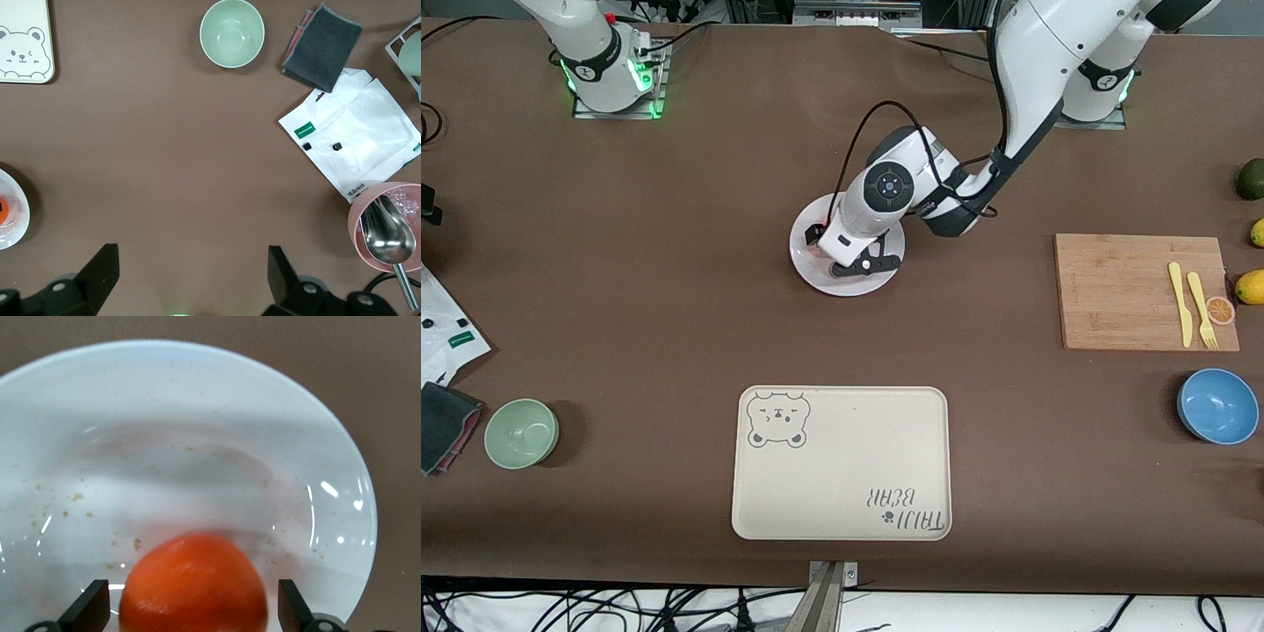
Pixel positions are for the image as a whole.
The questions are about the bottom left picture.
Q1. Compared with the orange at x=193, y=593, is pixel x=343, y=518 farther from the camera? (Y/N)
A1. Y.

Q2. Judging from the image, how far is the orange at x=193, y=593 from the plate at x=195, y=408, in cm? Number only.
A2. 8.5

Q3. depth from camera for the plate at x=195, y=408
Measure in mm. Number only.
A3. 132

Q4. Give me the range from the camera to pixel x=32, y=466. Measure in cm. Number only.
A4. 13.3

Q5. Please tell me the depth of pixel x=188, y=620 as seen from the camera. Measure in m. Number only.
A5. 0.128

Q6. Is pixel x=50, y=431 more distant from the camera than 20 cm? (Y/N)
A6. N.

